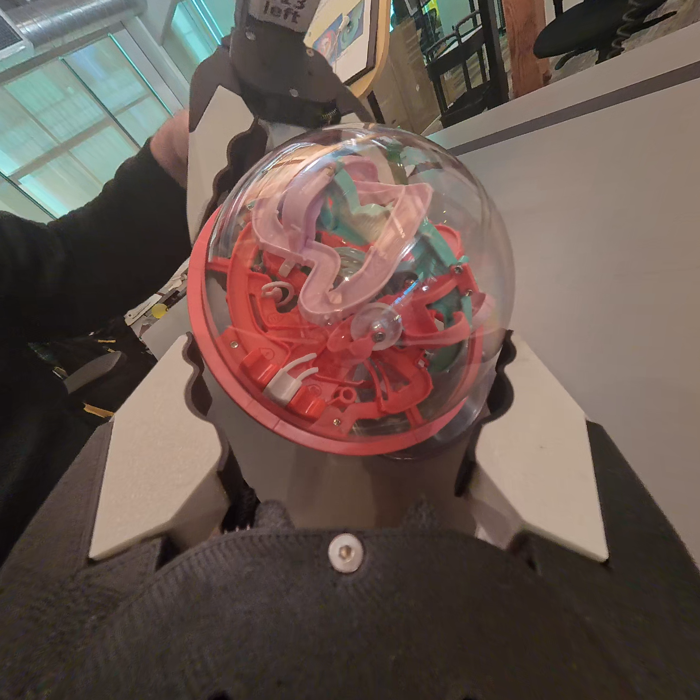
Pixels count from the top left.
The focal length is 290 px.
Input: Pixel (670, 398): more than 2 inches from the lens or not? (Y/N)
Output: Y
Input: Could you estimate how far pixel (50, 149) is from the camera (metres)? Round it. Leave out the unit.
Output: 3.81
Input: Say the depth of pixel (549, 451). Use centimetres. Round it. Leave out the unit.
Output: 7
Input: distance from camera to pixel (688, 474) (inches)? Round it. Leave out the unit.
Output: 5
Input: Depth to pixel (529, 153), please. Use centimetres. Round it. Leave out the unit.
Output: 38
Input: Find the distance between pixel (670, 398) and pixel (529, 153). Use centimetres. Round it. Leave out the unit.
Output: 37
